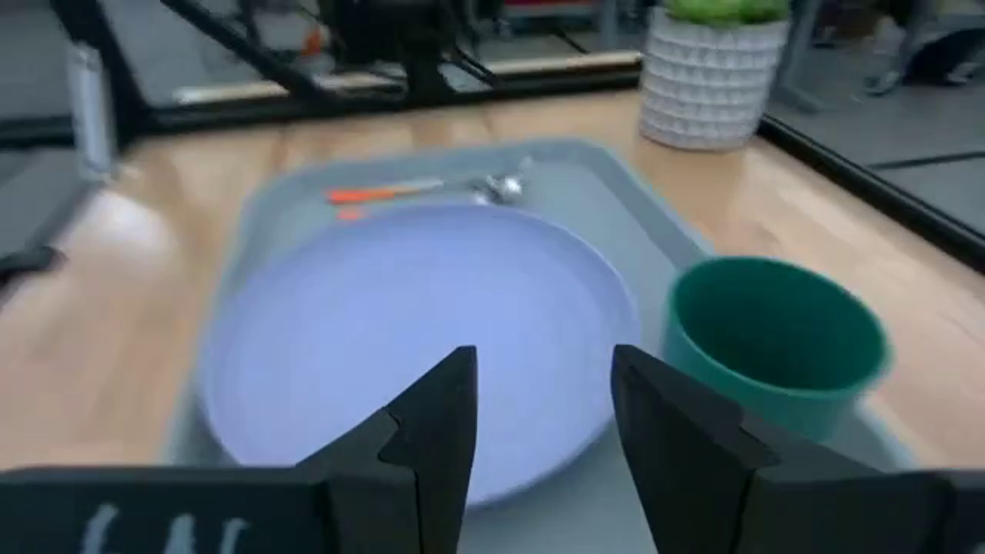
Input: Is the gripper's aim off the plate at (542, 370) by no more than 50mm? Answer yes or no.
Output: No
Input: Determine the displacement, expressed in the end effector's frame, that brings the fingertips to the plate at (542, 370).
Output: Right by 18mm / down by 99mm / forward by 167mm
